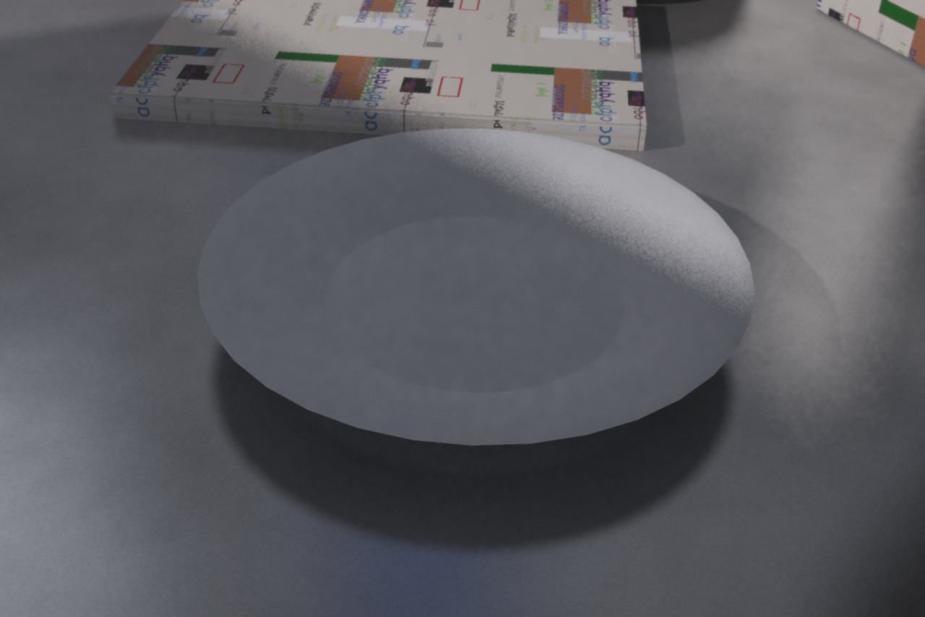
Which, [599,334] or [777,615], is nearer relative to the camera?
[777,615]

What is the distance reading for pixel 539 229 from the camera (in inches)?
13.19

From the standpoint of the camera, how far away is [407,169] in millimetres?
346

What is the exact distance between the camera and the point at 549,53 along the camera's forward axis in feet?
1.397

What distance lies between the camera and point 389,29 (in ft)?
1.448

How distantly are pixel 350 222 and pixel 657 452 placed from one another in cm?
11.8

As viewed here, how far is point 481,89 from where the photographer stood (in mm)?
399

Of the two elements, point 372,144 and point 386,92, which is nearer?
point 372,144

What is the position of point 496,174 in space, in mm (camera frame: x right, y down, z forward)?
(10, -42, 347)

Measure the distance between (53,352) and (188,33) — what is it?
0.187 metres

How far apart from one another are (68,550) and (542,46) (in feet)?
0.893

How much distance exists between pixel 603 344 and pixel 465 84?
5.84 inches

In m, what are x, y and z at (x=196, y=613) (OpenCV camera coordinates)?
(-0.054, 0.061, 0.224)

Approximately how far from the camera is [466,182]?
0.345m

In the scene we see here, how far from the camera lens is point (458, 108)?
0.387 metres

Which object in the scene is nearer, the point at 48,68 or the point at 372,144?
the point at 372,144

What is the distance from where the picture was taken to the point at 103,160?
0.372 meters
